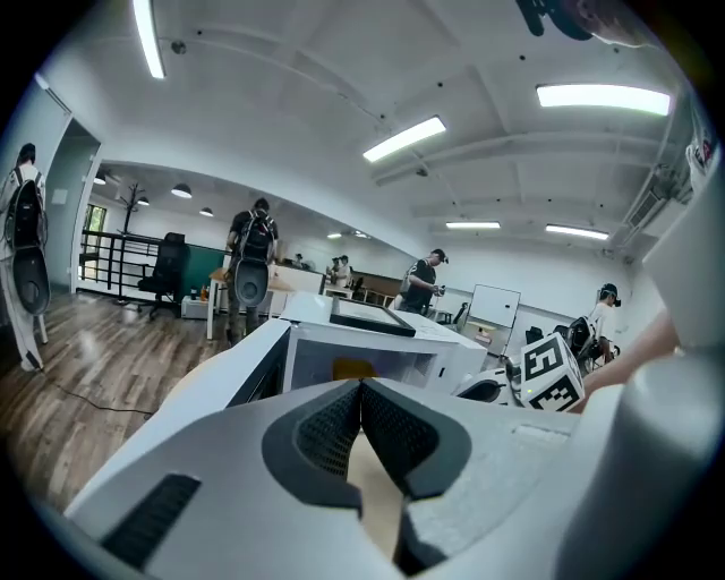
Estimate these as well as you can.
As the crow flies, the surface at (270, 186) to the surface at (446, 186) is 3547 millimeters.
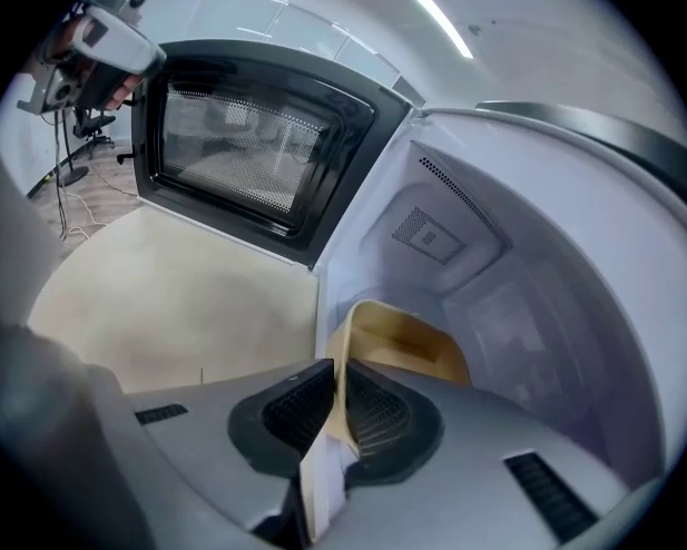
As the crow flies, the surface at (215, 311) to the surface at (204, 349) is 46 millimeters.
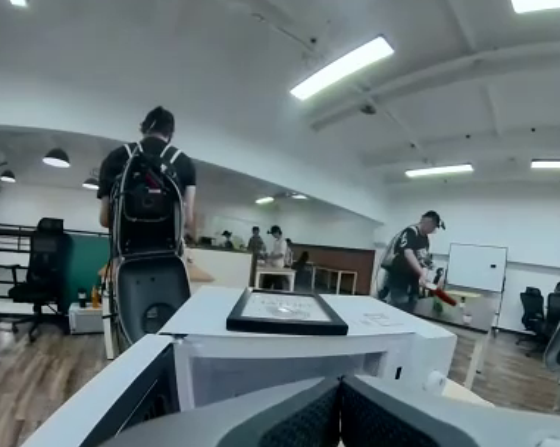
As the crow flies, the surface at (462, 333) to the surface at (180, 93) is 4108 millimeters.
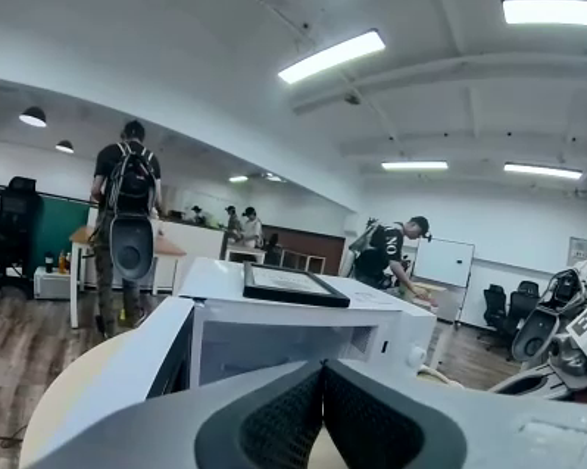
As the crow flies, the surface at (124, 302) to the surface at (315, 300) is 1964 millimeters.
